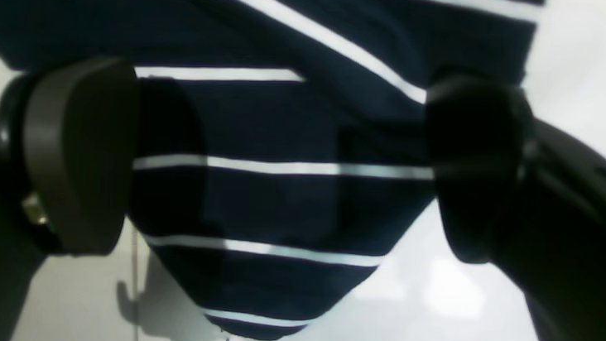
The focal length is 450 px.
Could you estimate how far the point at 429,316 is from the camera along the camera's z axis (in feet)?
0.52

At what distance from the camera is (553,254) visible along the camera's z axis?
6.9 centimetres

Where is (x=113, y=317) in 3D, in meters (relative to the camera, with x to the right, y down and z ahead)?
(-0.075, 0.057, 0.179)

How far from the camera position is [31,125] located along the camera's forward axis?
67 mm

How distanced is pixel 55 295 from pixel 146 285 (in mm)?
42

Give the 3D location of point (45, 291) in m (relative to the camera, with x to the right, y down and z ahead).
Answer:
(-0.105, 0.049, 0.183)

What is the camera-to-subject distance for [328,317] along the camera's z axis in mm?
164

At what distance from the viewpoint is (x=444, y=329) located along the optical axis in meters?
0.16

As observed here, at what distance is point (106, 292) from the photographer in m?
0.18

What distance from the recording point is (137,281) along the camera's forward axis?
17.3 cm

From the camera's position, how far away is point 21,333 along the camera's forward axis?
19.0 centimetres

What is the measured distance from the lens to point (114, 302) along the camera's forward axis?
17.8 centimetres

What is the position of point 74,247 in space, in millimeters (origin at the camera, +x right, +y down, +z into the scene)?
(-41, 13, 79)
